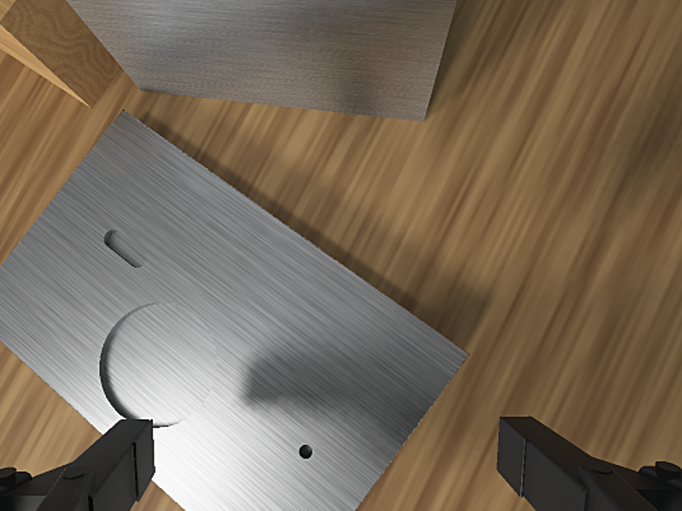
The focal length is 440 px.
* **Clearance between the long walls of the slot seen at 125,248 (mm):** 8
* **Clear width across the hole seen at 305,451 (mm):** 5
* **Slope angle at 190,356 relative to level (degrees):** 0
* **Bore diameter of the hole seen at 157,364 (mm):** 52
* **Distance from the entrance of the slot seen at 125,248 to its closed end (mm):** 4
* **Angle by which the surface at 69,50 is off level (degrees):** 90
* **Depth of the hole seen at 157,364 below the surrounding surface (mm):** 4
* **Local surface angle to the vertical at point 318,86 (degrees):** 0
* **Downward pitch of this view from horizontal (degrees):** 77
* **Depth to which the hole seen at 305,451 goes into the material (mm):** 6
